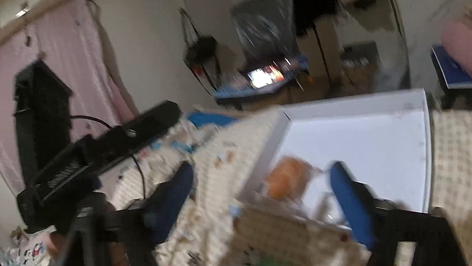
width check, the pastry vs 3 cm: is it wider
Reply YES or NO. Answer: YES
